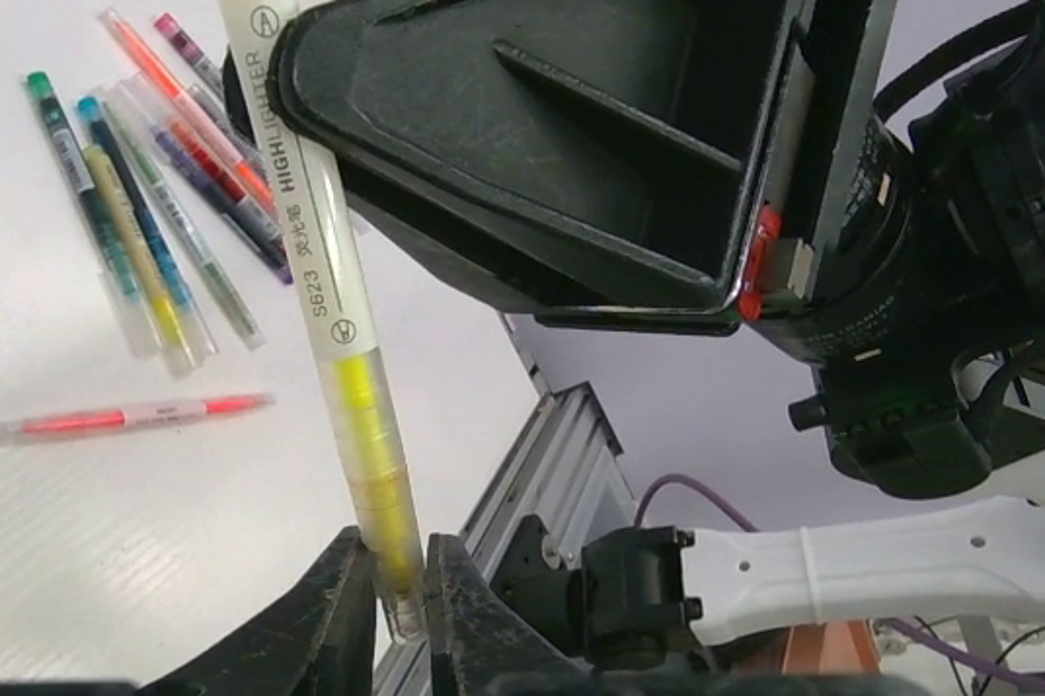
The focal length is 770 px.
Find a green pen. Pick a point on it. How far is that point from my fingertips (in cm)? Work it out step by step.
Where the fingertips would meet: pixel (402, 542), depth: about 14.9 cm
Green pen: pixel (117, 106), depth: about 39.4 cm
Forward = object depth - fingertip depth = 39.4 - 14.9 = 24.5 cm
Right of the fingertips: about -15.8 cm
Down from the fingertips: about -20.0 cm
Straight-line distance = sqrt(forward^2 + right^2 + down^2) = sqrt(24.5^2 + (-15.8)^2 + (-20.0)^2) = 35.4 cm
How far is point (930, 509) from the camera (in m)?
0.661
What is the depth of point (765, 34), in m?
0.127
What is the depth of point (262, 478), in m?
0.416
